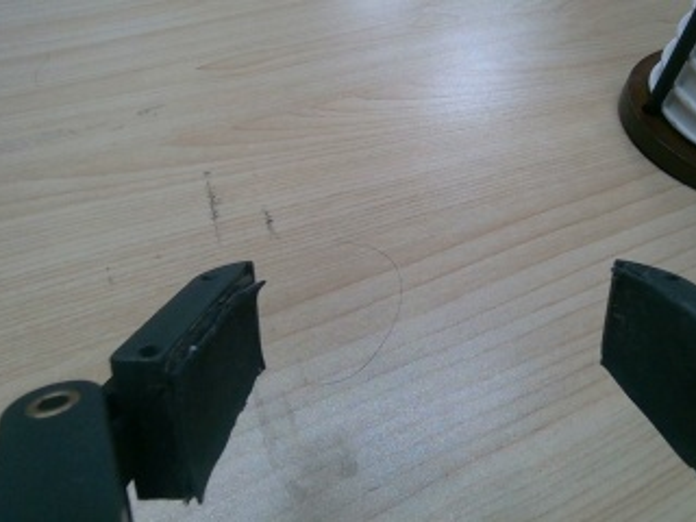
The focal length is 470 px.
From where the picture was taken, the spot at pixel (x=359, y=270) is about 18 centimeters away.
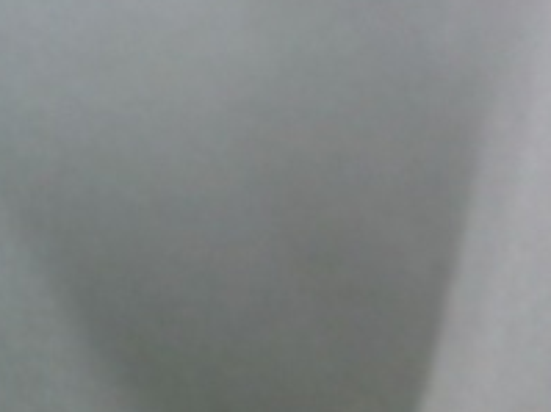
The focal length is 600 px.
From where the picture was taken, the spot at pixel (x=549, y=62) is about 6 centimeters away.
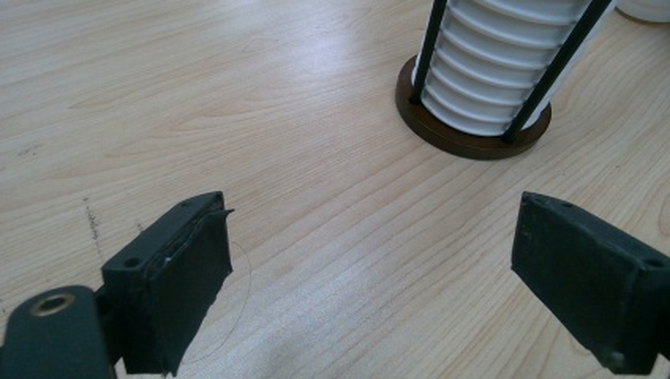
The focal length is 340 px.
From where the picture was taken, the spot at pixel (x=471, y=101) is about 20 centimeters away.
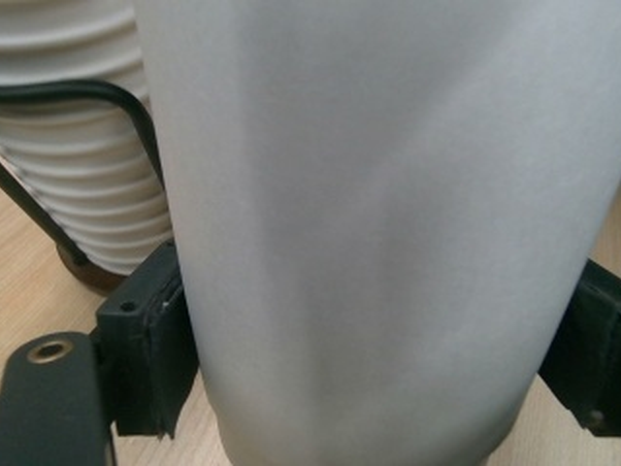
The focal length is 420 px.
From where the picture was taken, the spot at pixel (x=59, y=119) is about 14 centimeters away.
